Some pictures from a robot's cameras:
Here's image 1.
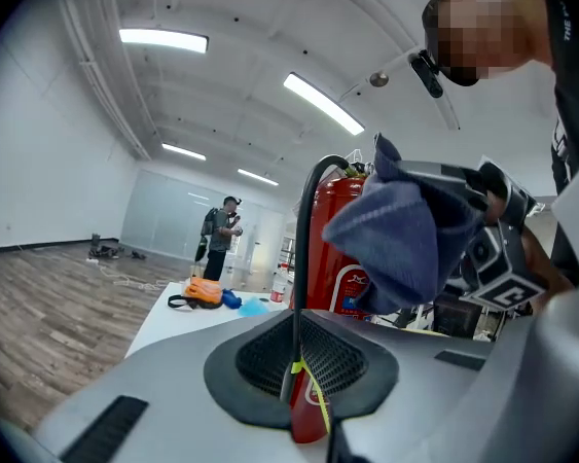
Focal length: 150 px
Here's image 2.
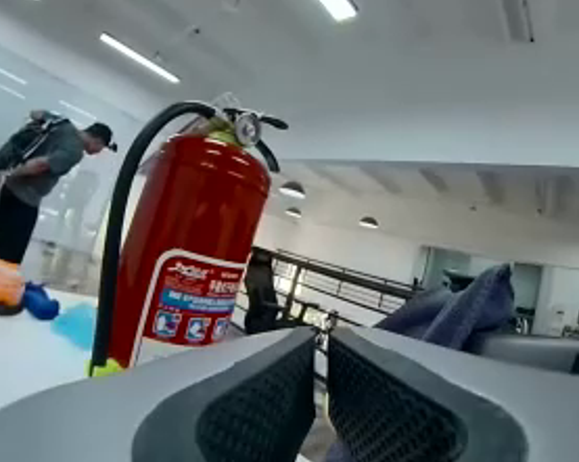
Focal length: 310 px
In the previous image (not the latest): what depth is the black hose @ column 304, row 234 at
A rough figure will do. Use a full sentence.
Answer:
From where the picture was taken, the black hose @ column 304, row 234 is about 6 inches away.
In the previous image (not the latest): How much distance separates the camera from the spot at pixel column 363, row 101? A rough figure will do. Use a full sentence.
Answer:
The camera sees the spot at pixel column 363, row 101 at a depth of 79 inches.
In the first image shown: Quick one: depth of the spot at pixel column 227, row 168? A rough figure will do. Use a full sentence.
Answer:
The z-distance from the camera to the spot at pixel column 227, row 168 is 189 inches.
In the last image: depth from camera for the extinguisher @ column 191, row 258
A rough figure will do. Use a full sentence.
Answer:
Measured from the camera, the extinguisher @ column 191, row 258 is 11 inches away.
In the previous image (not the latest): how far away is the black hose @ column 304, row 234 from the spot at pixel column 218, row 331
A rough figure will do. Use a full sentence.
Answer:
The distance separating the spot at pixel column 218, row 331 and the black hose @ column 304, row 234 is roughly 4 inches.
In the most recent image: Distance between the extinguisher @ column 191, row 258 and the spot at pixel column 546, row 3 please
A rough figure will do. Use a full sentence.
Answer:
The segment joining the extinguisher @ column 191, row 258 and the spot at pixel column 546, row 3 has a length of 127 inches.
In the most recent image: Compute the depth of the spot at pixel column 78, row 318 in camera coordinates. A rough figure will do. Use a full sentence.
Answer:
The camera is separated from the spot at pixel column 78, row 318 by 26 inches.
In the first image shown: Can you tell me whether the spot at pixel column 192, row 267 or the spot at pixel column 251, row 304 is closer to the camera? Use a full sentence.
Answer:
Of the spot at pixel column 192, row 267 and the spot at pixel column 251, row 304, the lower depth value goes to the spot at pixel column 251, row 304.
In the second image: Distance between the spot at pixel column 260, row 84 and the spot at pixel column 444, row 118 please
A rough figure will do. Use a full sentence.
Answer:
The vector from the spot at pixel column 260, row 84 to the spot at pixel column 444, row 118 has a length of 120 inches.
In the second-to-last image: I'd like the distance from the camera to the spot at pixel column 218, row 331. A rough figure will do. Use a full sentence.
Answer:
Seen from the camera, the spot at pixel column 218, row 331 lies at a depth of 3 inches.
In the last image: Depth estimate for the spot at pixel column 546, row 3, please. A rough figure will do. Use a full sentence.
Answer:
The spot at pixel column 546, row 3 appears at a camera distance of 67 inches.
